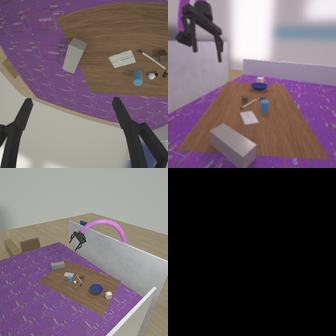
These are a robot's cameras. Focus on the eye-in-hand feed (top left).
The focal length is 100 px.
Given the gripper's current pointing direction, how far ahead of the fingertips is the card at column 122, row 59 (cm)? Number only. 21.0
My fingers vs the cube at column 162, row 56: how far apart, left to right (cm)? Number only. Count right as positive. 26.0
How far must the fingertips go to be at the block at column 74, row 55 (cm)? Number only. 22.9
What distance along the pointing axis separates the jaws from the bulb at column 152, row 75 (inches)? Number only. 6.1
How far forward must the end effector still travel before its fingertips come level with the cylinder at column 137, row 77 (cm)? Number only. 16.4
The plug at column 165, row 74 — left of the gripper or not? Nope.
